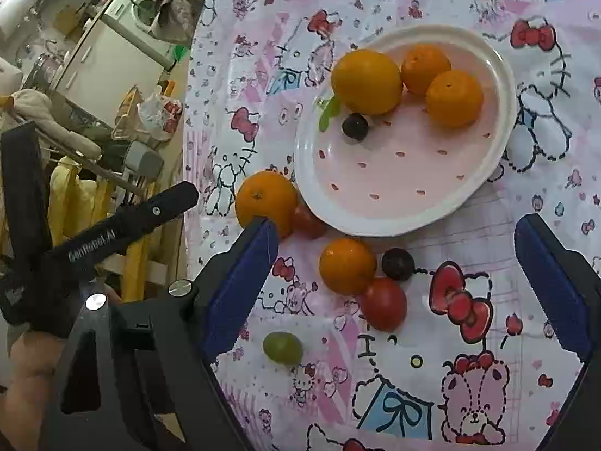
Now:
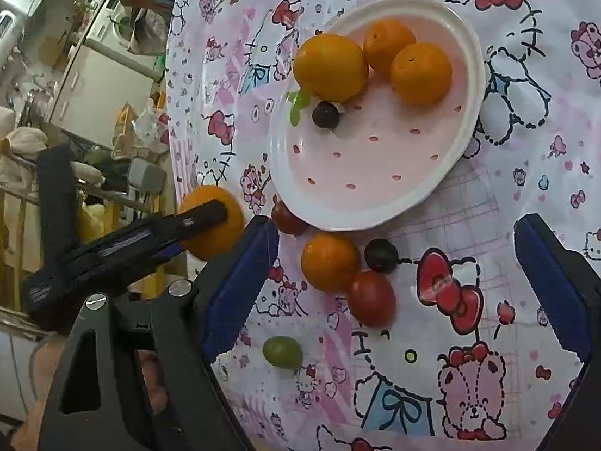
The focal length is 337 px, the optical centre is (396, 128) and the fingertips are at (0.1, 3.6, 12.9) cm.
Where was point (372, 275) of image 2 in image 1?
[387, 281]
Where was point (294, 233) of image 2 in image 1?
[313, 235]
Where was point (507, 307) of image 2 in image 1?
[515, 319]
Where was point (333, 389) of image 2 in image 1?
[332, 389]
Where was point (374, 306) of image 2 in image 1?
[387, 312]
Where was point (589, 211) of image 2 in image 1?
[598, 238]
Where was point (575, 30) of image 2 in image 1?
[599, 77]
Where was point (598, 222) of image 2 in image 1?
out of view
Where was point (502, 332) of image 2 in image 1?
[509, 343]
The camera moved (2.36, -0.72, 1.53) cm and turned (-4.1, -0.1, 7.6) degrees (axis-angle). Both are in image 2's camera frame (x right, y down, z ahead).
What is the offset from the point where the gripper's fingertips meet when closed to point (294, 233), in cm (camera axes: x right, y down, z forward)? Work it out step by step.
In image 1: (313, 235)
Lens distortion: too large to triangulate
Estimated depth ≈ 25.7 cm
Right of the camera ≈ -8.3 cm
Down from the camera ≈ 8.5 cm
From the fingertips = (right, down, depth) - fingertips = (-8.3, 8.5, 25.7) - (0.1, 3.6, 12.9) = (-8.4, 4.9, 12.8) cm
Is that point where the fingertips would close? no
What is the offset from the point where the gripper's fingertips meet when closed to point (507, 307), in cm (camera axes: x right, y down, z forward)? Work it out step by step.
In image 1: (515, 319)
Lens distortion: too large to triangulate
Estimated depth ≈ 15.8 cm
Right of the camera ≈ 6.1 cm
Down from the camera ≈ 9.8 cm
From the fingertips = (right, down, depth) - fingertips = (6.1, 9.8, 15.8) - (0.1, 3.6, 12.9) = (6.0, 6.2, 2.9) cm
Is that point where the fingertips would close? no
